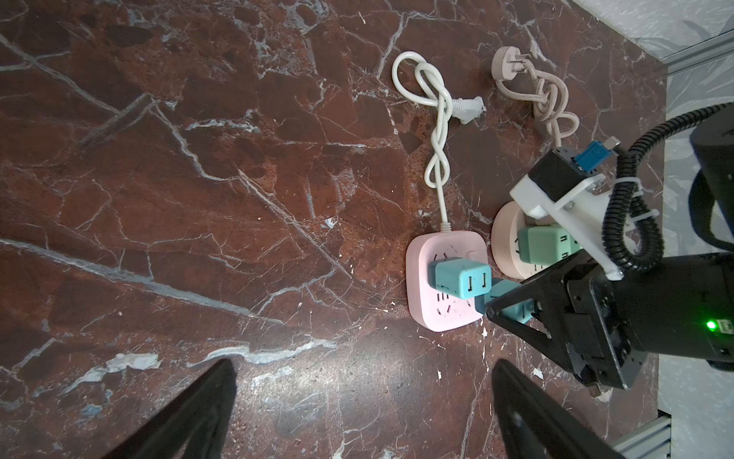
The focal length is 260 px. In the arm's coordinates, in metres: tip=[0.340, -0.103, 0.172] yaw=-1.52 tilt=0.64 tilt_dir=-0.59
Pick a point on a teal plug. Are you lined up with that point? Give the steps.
Teal plug: at (462, 278)
Where the gripper would land if lowered vertically: (292, 292)
Error right in the image ≈ 0.134 m
Error up in the image ≈ 0.014 m
Image right, in the arm's axes = (cos(yaw), sin(yaw)) = (cos(-1.52), sin(-1.52)) = (0.051, -0.999)
Image up, in the arm's axes = (-sin(yaw), cos(yaw)) = (0.999, 0.051)
Move = error right × image right + error up × image up = 0.134 × (0.051, -0.999) + 0.014 × (0.999, 0.051) = (0.021, -0.133) m
Target = tip + move = (0.340, -0.103) + (0.021, -0.133) = (0.361, -0.236) m
Distance to move = √(0.021² + (-0.133)²) = 0.135 m
Lined up (within 0.02 m)? 0.135 ≥ 0.02, so no
